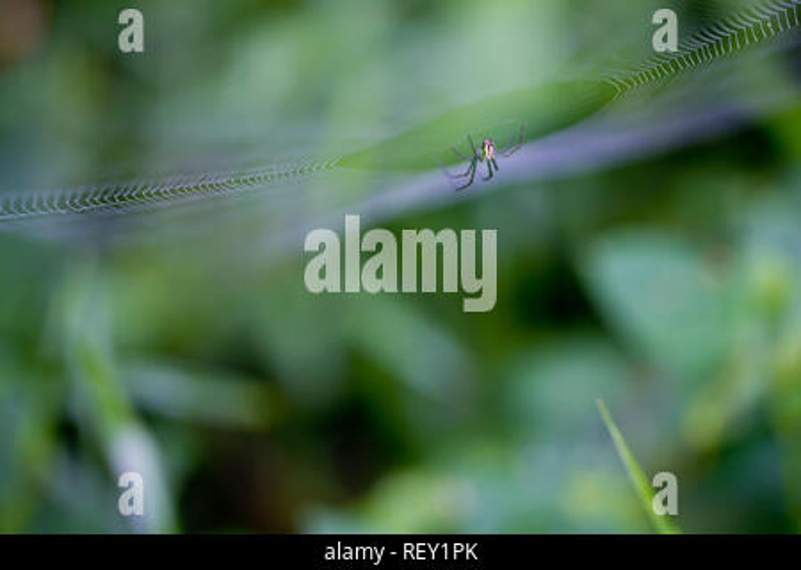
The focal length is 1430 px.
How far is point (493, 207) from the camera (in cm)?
35.7
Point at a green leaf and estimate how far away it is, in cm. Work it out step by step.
Pixel: (636, 474)
Edge pixels: (598, 399), (666, 533)
Apparent size = sqrt((666 - 598)^2 + (533 - 399)^2) = 150 px
True size: about 2.7 cm
Distance from the camera = focal length * true size / apparent size = 1430 * 2.7 / 150 = 25.7 cm
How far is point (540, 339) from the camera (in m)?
0.36
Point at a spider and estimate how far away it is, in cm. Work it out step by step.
Pixel: (483, 157)
Edge pixels: (449, 177), (522, 138)
Apparent size = sqrt((522 - 449)^2 + (177 - 138)^2) = 83 px
True size: about 1.8 cm
Distance from the camera = focal length * true size / apparent size = 1430 * 1.8 / 83 = 31.0 cm
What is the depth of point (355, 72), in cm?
37.8
